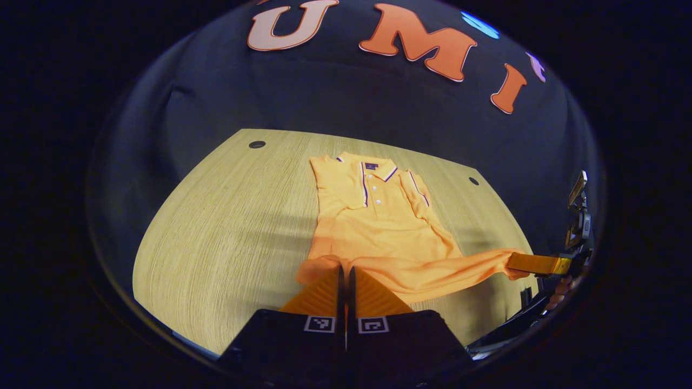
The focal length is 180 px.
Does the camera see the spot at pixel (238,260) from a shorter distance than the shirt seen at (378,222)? yes
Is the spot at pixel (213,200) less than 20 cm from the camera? no
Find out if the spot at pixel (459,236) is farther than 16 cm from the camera yes
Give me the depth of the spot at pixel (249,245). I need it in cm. 24.6
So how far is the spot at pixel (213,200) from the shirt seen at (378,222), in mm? 356
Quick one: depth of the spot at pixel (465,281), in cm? 18.3
